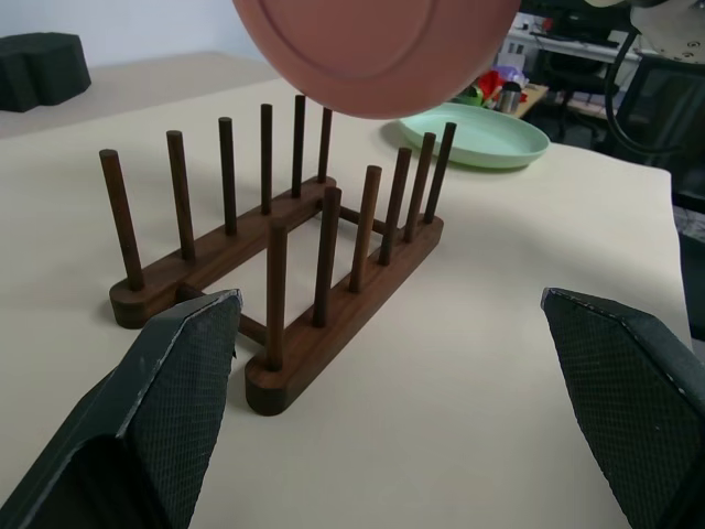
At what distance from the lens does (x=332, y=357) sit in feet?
0.747

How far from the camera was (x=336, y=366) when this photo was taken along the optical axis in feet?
0.742

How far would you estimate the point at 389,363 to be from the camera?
9.16 inches

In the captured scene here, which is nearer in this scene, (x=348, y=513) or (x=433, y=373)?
(x=348, y=513)

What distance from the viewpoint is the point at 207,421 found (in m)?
0.080

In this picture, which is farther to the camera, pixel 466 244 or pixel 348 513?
pixel 466 244

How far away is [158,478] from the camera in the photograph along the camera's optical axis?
62 mm

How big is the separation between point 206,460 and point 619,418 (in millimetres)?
73

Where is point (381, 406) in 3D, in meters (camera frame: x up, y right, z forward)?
(-0.067, 0.014, 0.208)

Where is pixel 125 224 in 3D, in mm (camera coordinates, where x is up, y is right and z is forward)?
(20, -109, 209)

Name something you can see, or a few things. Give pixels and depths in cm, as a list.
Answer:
- green plate (479, 136): 57.7 cm

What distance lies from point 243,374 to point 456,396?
10.6 centimetres

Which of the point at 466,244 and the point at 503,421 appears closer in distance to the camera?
the point at 503,421

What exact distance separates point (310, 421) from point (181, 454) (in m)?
0.135

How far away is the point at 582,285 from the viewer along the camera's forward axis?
0.316m

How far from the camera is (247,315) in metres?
0.250

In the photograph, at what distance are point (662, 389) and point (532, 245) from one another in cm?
31.3

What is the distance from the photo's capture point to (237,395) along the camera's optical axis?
0.204m
